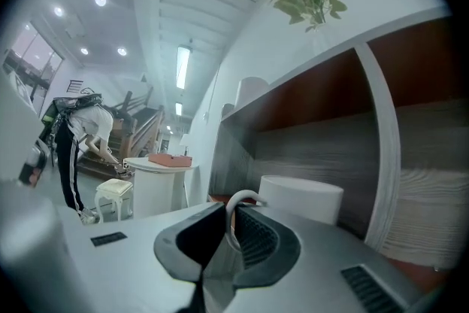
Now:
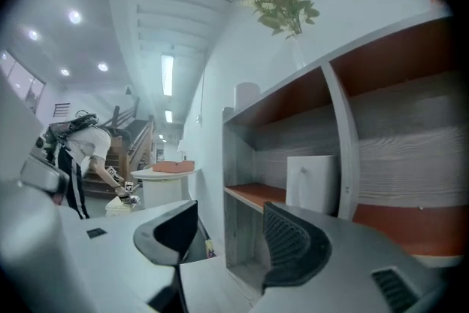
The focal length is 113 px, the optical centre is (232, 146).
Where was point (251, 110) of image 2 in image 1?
[251, 109]
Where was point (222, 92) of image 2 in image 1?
[231, 91]
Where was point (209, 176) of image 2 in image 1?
[204, 176]
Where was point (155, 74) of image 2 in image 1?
[170, 65]
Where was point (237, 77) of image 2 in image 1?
[248, 76]
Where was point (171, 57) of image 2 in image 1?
[188, 50]
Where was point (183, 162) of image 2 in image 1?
[180, 156]
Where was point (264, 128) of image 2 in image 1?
[268, 134]
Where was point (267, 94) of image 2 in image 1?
[272, 87]
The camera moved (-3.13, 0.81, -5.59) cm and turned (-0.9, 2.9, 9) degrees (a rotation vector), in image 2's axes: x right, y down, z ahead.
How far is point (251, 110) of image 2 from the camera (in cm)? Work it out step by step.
Same point in image 1: (251, 109)
Lens distortion: small
With the camera's turn undone = (251, 109) rotated by (0.9, -2.9, -9) degrees = (239, 105)
Parallax in x = 239 − 251 = -12 px
Pixels from centre = 239 − 232 = 7 px
Depth = (focal length × move right − pixels from centre × move ahead) ÷ parallax = (113 × (-3.13) − 7 × (-5.59)) ÷ (-12) = (-353.69 − (-39.13)) ÷ (-12) = -314.56 ÷ (-12) = 26.2 cm
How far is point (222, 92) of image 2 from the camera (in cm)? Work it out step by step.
Same point in image 1: (231, 91)
Lens distortion: small
With the camera's turn undone = (231, 91) rotated by (0.9, -2.9, -9) degrees = (216, 90)
Parallax in x = 216 − 222 = -6 px, too small to triangulate
Estimated depth ≈ 81.7 cm
